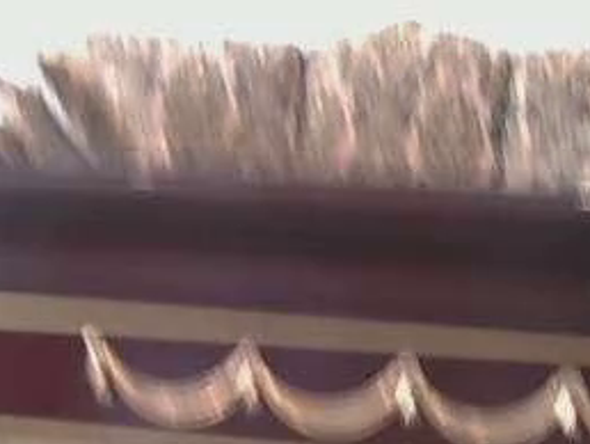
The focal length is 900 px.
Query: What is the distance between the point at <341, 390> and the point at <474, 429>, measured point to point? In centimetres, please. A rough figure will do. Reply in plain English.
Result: Somewhere around 9 cm.
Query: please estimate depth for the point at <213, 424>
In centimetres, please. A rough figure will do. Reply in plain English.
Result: 57 cm or so.
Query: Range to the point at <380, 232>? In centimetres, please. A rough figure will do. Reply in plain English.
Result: It's about 57 cm away.
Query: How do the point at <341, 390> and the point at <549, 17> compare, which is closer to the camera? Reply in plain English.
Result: That's the point at <341, 390>.
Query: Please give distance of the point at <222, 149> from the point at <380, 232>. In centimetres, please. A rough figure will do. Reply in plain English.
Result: Straight line: 159 cm.
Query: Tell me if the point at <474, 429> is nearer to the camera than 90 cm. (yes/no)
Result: yes
